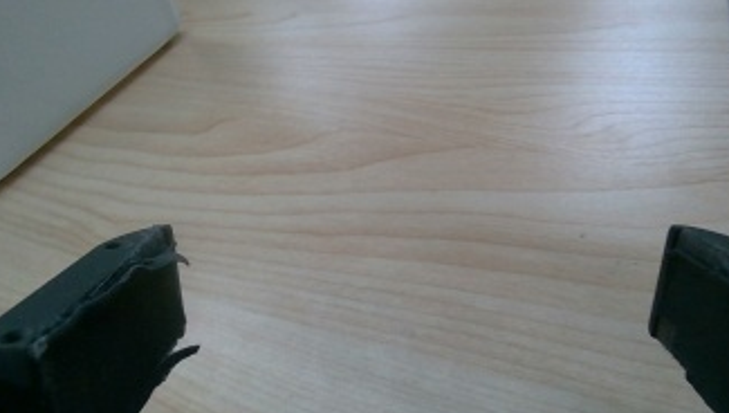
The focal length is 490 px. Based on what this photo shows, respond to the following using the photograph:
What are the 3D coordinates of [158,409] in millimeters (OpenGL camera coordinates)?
(-56, -55, -131)

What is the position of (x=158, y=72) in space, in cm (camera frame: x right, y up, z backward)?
(-11.1, 7.2, -26.5)

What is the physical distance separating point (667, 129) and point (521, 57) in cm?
7.0

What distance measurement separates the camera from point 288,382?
0.425 ft

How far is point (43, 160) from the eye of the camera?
0.228m

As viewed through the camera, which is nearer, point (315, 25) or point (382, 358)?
point (382, 358)

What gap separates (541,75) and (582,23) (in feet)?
0.145

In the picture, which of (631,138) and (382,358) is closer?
(382,358)

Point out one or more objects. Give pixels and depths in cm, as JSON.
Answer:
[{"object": "box wall", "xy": [12, 48], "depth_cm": 20.9}]

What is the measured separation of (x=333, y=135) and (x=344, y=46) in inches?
2.82

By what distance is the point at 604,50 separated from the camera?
0.204m

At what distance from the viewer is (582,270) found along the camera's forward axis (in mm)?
136

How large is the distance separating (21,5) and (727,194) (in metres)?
0.275

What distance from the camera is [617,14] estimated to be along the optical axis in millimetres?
222

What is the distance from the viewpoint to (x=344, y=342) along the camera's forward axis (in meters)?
0.135

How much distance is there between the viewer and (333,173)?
0.600 feet

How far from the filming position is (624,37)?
20.8 cm

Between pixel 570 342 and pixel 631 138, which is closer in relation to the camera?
pixel 570 342
